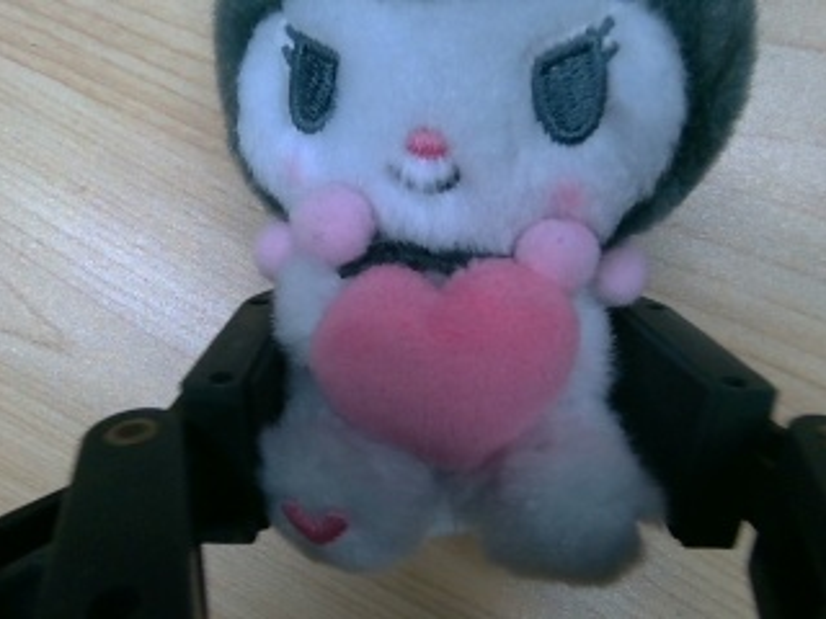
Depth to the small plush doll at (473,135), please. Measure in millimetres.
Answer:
Somewhere near 59mm.
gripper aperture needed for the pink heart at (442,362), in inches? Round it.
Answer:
Close to 1in.
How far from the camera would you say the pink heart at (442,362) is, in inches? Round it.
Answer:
Looks like 2in.
